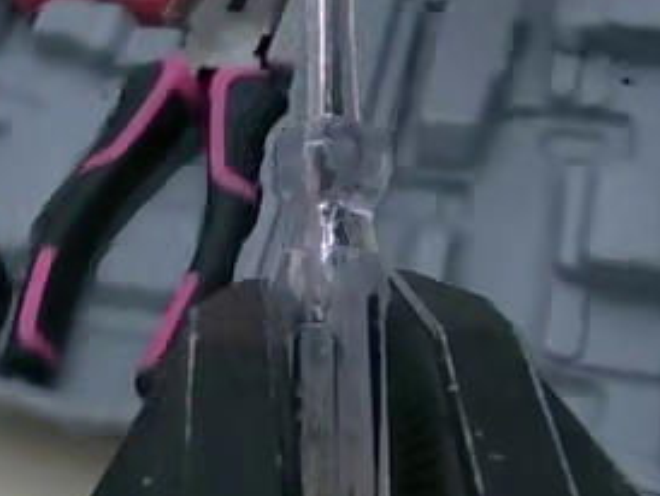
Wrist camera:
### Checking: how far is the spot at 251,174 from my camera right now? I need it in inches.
10.0 inches.

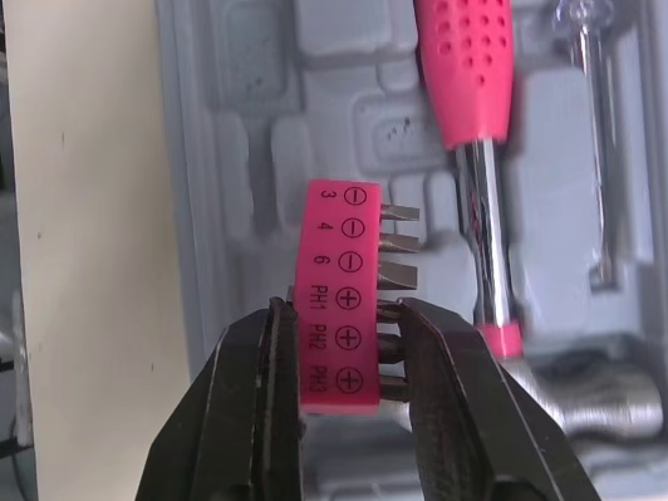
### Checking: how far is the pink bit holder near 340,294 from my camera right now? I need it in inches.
3.9 inches.

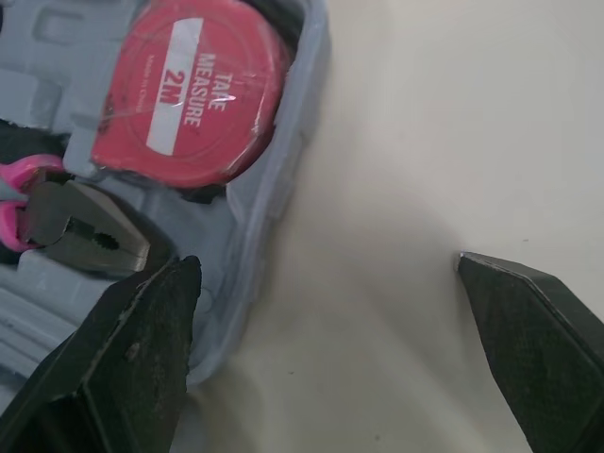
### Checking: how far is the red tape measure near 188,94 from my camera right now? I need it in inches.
3.8 inches.

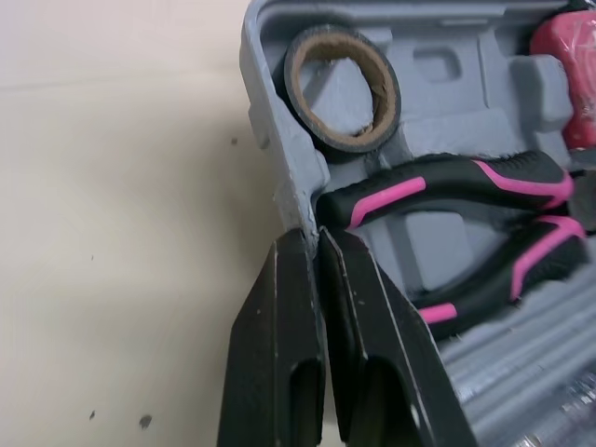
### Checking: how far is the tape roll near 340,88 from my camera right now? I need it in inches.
4.4 inches.

